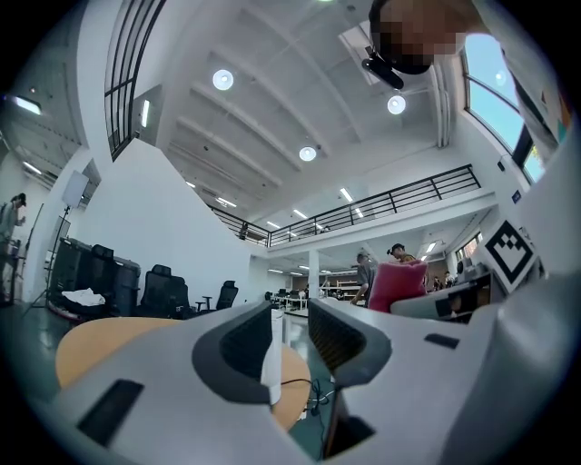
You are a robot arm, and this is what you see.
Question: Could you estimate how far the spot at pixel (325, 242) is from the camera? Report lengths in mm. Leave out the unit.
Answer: 4227

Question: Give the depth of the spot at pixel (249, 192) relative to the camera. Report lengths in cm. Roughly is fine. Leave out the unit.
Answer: 745

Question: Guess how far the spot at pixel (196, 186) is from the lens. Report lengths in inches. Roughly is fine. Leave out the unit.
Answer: 256

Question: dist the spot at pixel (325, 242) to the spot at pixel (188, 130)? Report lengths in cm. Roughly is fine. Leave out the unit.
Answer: 694

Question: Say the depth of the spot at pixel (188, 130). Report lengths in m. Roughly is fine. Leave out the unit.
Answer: 4.05

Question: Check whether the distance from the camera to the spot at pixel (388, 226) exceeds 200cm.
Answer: yes

